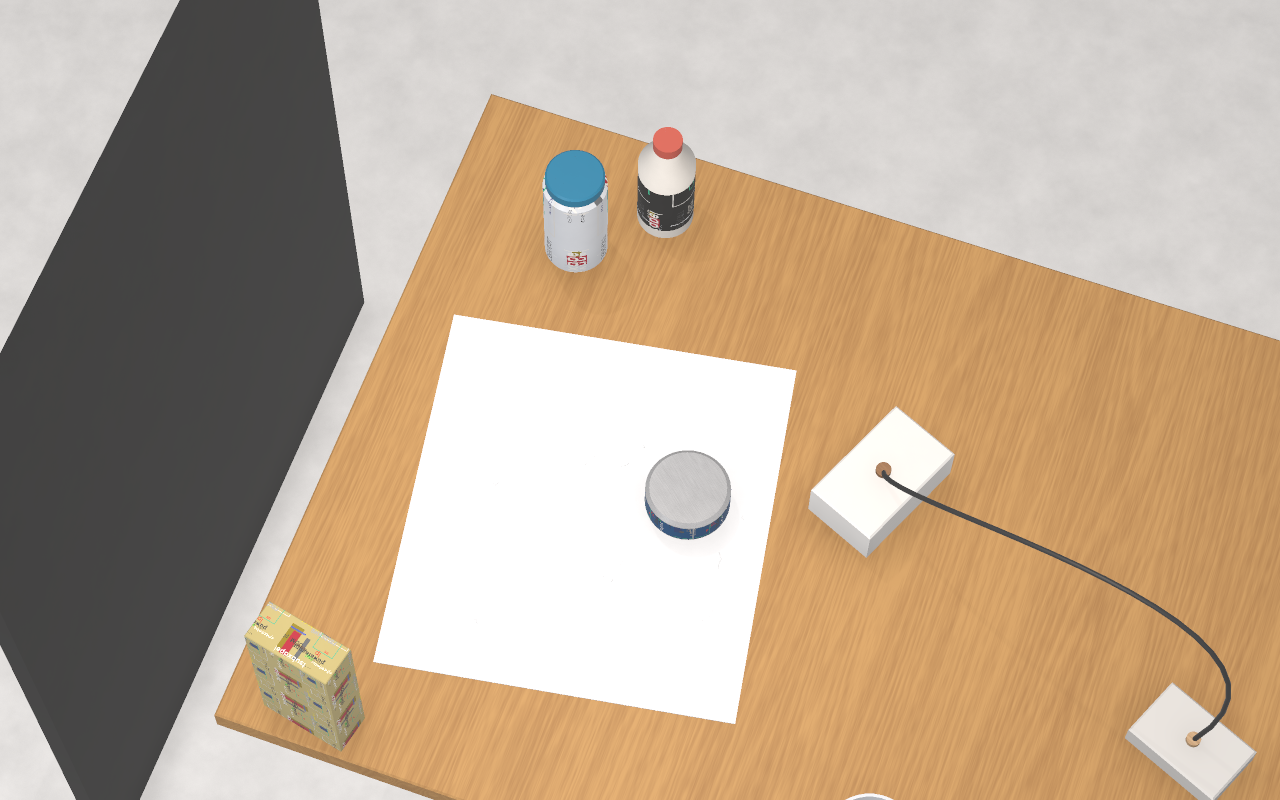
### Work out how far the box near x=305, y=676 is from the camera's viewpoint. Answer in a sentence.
Seen from the camera, the box near x=305, y=676 lies at a depth of 8.9 ft.

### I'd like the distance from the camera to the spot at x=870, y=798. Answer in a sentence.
The distance between the lens and the spot at x=870, y=798 is 9.1 ft.

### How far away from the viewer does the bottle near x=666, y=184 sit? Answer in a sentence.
Along the camera's viewing axis, the bottle near x=666, y=184 is 9.9 ft out.

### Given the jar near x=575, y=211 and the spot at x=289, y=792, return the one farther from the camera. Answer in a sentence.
From the camera's viewpoint, the farther of the jar near x=575, y=211 and the spot at x=289, y=792 is the spot at x=289, y=792.

